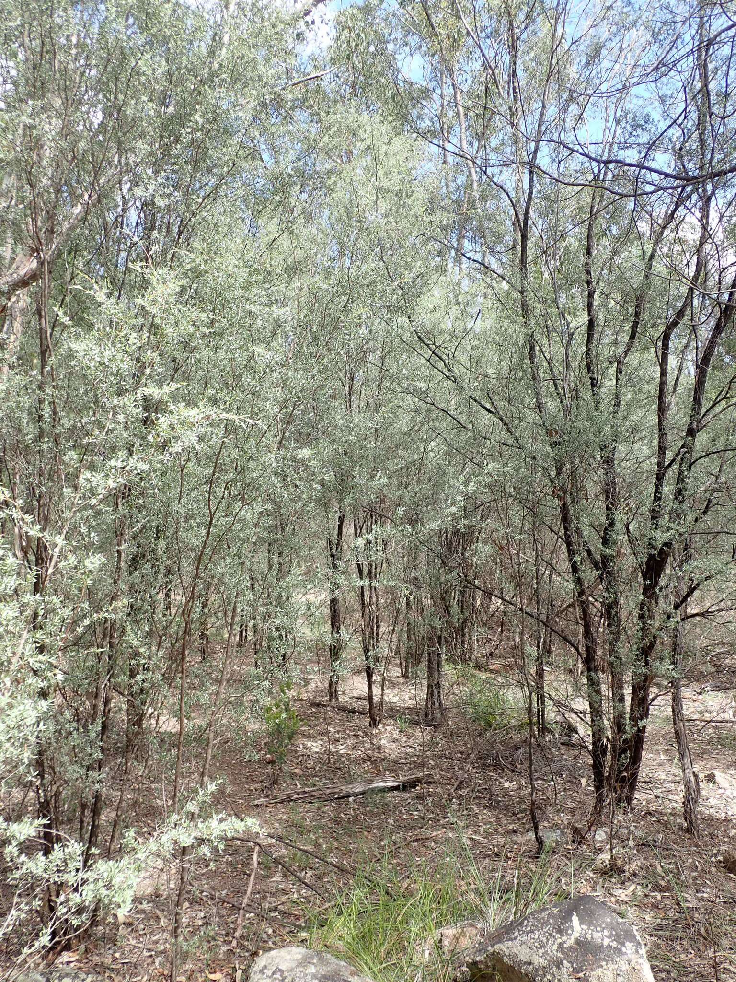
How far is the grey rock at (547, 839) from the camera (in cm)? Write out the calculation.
Opposite edges: (519, 837), (567, 840)
True size ≈ 33.5 cm
Apparent size = √((567 - 519)² + (840 - 837)²) = 48 px
Focal length ≈ 610 px
Distance = focal length · true size / apparent size = 610 · 33.5 / 48 = 425.7 cm
